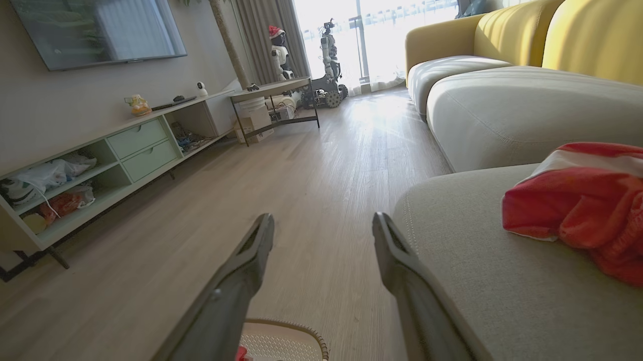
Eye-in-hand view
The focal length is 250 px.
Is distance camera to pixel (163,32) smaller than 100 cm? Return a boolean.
false
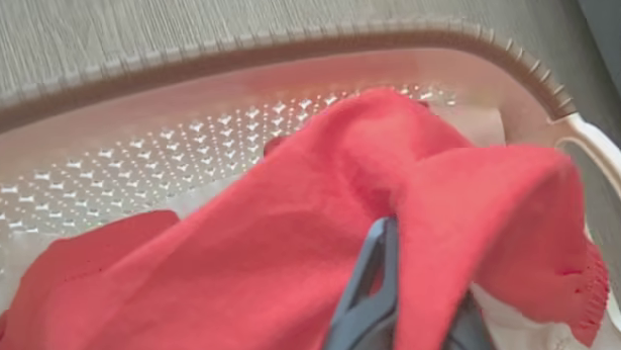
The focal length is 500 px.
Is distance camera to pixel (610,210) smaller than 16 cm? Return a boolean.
false
